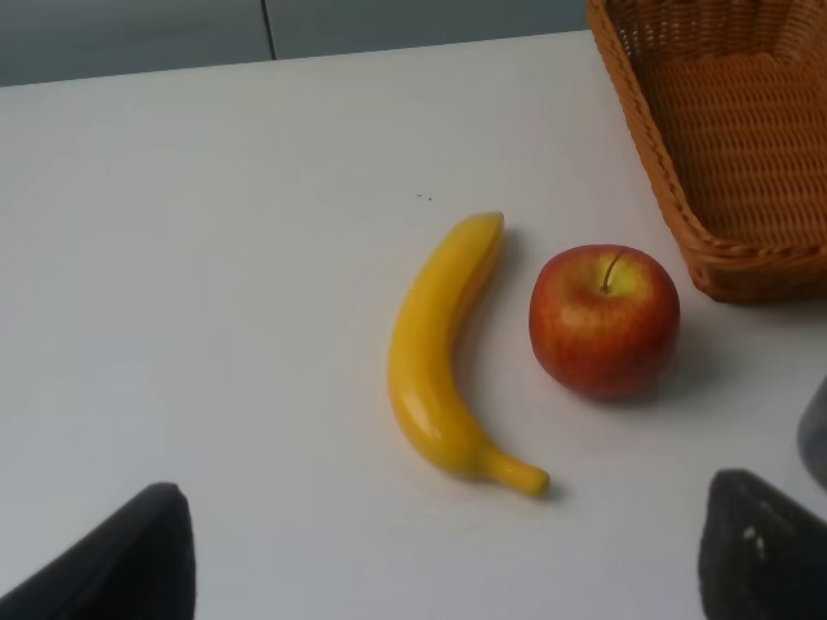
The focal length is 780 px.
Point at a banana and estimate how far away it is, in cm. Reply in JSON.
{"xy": [439, 363], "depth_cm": 42.4}
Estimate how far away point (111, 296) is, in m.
0.488
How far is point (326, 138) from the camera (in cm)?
58.0
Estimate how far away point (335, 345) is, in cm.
46.6
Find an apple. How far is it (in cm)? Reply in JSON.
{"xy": [604, 319], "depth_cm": 39.0}
